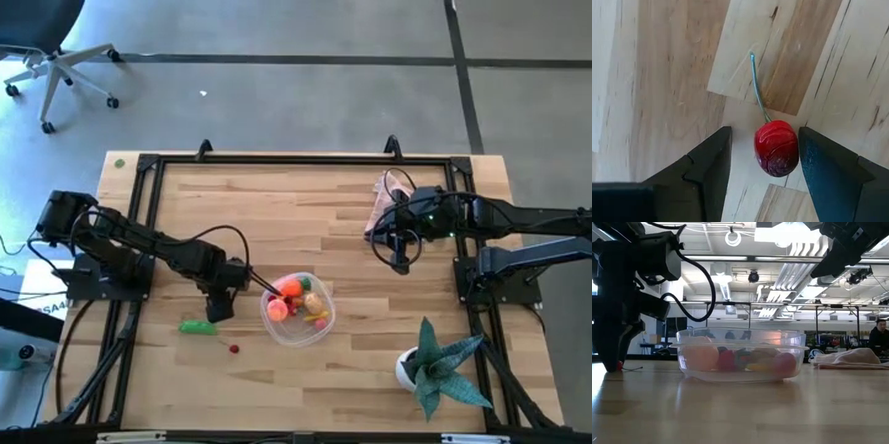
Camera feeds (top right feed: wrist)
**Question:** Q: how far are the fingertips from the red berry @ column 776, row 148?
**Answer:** Looks like 0.5 inches.

